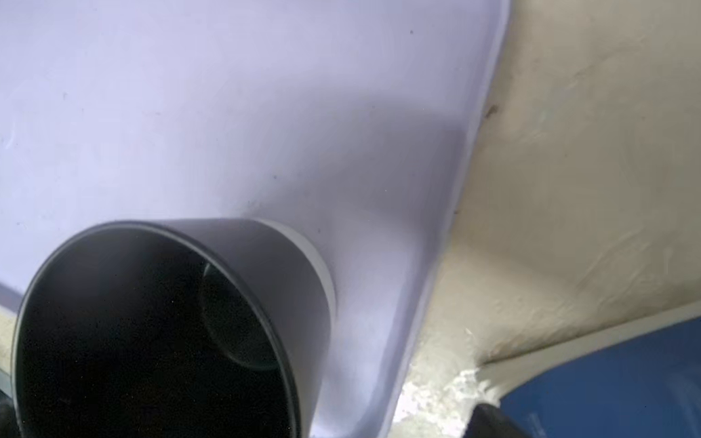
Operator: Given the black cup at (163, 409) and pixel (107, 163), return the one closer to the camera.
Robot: black cup at (163, 409)
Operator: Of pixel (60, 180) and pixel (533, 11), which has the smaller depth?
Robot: pixel (533, 11)
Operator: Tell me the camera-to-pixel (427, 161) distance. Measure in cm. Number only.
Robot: 19.7
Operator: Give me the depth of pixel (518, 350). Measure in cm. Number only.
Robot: 20.4
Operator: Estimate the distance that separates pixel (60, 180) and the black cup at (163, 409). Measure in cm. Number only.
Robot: 13.6
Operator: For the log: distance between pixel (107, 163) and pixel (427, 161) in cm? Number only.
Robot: 15.9
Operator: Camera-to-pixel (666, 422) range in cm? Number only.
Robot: 18.7
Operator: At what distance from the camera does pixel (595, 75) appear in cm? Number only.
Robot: 19.0
